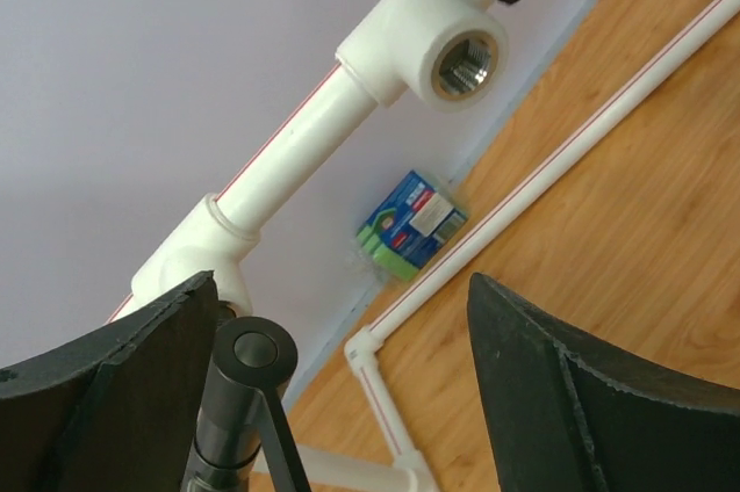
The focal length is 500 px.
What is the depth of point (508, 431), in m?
0.113
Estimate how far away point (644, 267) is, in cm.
47.3
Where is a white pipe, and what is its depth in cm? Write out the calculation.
Pixel: (339, 105)
Edges: (232, 222), (358, 83)
Size in pixels = √((358 − 232)² + (222 − 83)²) = 188 px
Real size ≈ 8.2 cm
Distance from the camera = focal length × real size ÷ size in pixels = 500 × 8.2 ÷ 188 = 21.8 cm
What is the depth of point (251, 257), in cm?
62.2
